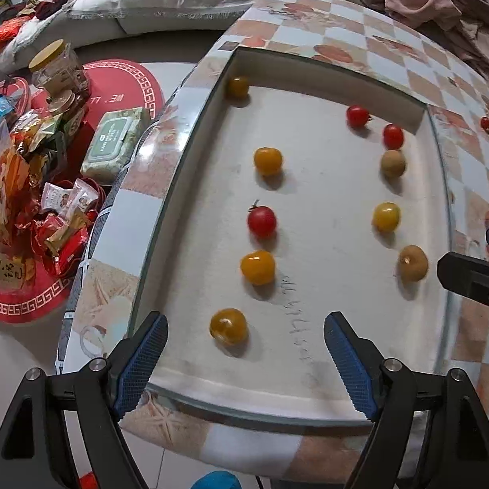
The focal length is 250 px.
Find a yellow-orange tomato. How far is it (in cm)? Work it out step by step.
Location: (257, 265)
Opposite edges: (242, 273), (274, 262)
Size in pixels = √((274 − 242)² + (273 − 262)²) = 34 px
Real size ≈ 2.1 cm
Depth = focal length × real size ÷ size in pixels = 250 × 2.1 ÷ 34 = 15.4 cm
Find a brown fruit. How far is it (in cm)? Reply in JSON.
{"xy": [413, 259], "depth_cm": 15.1}
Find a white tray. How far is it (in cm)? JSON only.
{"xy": [333, 265], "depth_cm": 16.6}
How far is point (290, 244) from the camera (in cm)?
16.9
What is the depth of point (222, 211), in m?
0.175
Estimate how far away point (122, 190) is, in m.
0.185
